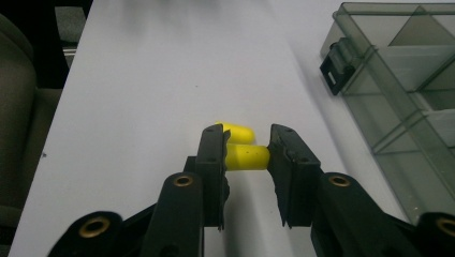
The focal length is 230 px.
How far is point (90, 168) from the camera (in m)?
0.127
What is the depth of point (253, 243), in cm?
11.1
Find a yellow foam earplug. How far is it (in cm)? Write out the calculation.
Location: (247, 157)
Endpoints: (247, 145), (247, 169)
Span in pixels = 169 - 145 = 24 px
Actual span: about 1.0 cm
Distance = focal length * actual span / span in pixels = 230 * 1.0 / 24 = 9.6 cm
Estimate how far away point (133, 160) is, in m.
0.132
